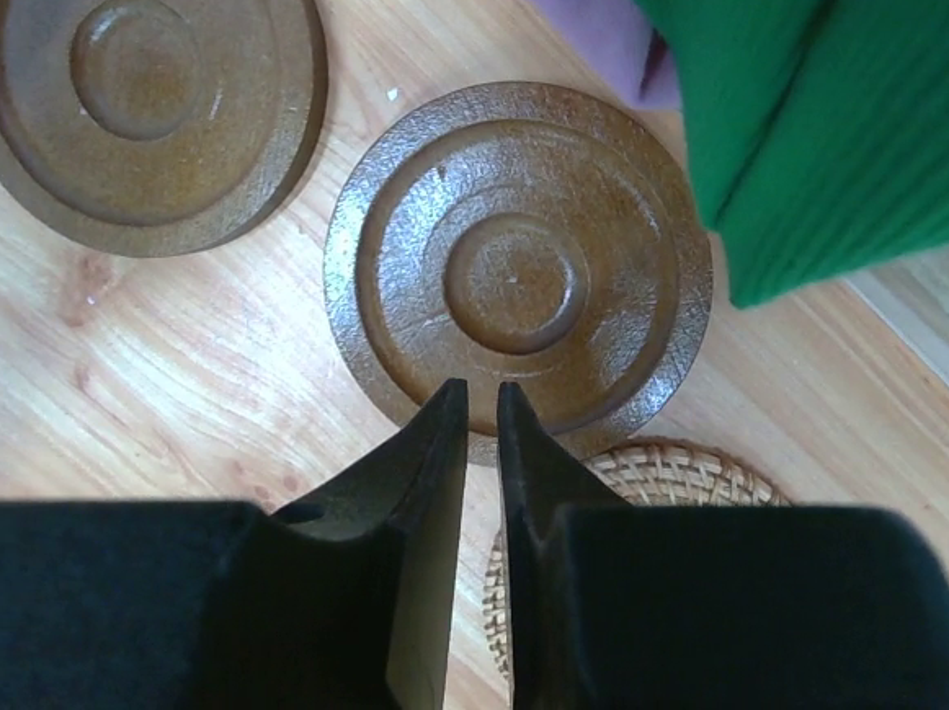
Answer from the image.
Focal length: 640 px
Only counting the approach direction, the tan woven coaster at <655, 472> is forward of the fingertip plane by 0.006m.
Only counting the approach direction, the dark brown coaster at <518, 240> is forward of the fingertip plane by 0.052m.
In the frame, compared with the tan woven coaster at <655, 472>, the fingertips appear higher.
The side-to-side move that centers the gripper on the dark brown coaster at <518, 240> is 0.009m right.
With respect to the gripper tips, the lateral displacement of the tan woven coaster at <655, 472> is 0.051m right.
